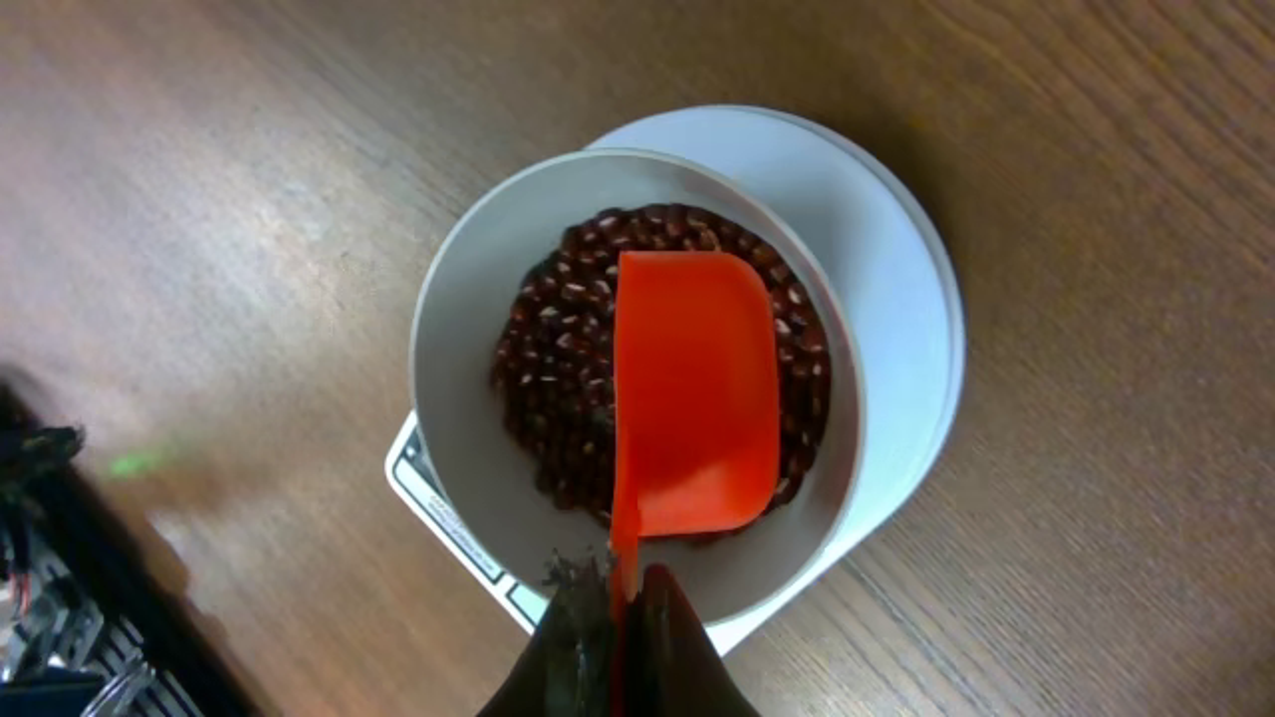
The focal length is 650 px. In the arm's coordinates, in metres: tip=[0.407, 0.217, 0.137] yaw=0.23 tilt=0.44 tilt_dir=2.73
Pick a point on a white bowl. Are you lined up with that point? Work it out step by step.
White bowl: at (463, 299)
Spot straight below the gripper: (777, 391)
Gap right in the picture ≈ -0.079 m
Gap up in the picture ≈ 0.035 m
Picture right, in the arm's axes = (cos(yaw), sin(yaw)) = (cos(0.23), sin(0.23)) = (0.974, 0.228)
Picture up, in the arm's axes = (-sin(yaw), cos(yaw)) = (-0.228, 0.974)
Move = gap right × picture right + gap up × picture up = -0.079 × (0.974, 0.228) + 0.035 × (-0.228, 0.974) = (-0.085, 0.016) m
New position = tip + move = (0.407, 0.217) + (-0.085, 0.016) = (0.322, 0.233) m
Length of the move = √((-0.085)² + 0.016²) = 0.086 m
Lined up (within 0.02 m)? 0.086 ≥ 0.02, so no
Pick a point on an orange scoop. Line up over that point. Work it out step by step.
Orange scoop: at (696, 389)
Spot straight below the gripper: (777, 391)
Gap right in the picture ≈ 0.003 m
Gap up in the picture ≈ 0.026 m
Picture right, in the arm's axes = (cos(yaw), sin(yaw)) = (cos(0.23), sin(0.23)) = (0.974, 0.228)
Picture up, in the arm's axes = (-sin(yaw), cos(yaw)) = (-0.228, 0.974)
Move = gap right × picture right + gap up × picture up = 0.003 × (0.974, 0.228) + 0.026 × (-0.228, 0.974) = (-0.003, 0.026) m
New position = tip + move = (0.407, 0.217) + (-0.003, 0.026) = (0.404, 0.243) m
Length of the move = √((-0.003)² + 0.026²) = 0.026 m
Lined up to begin with (within 0.02 m)? 0.026 ≥ 0.02, so no
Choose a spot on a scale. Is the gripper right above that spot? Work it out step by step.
Scale: at (907, 321)
Spot straight below the gripper: (777, 391)
Gap right in the picture ≈ 0.039 m
Gap up in the picture ≈ 0.031 m
Picture right, in the arm's axes = (cos(yaw), sin(yaw)) = (cos(0.23), sin(0.23)) = (0.974, 0.228)
Picture up, in the arm's axes = (-sin(yaw), cos(yaw)) = (-0.228, 0.974)
Move = gap right × picture right + gap up × picture up = 0.039 × (0.974, 0.228) + 0.031 × (-0.228, 0.974) = (0.031, 0.039) m
New position = tip + move = (0.407, 0.217) + (0.031, 0.039) = (0.438, 0.256) m
Length of the move = √(0.031² + 0.039²) = 0.050 m
Lined up (within 0.02 m)? 0.050 ≥ 0.02, so no
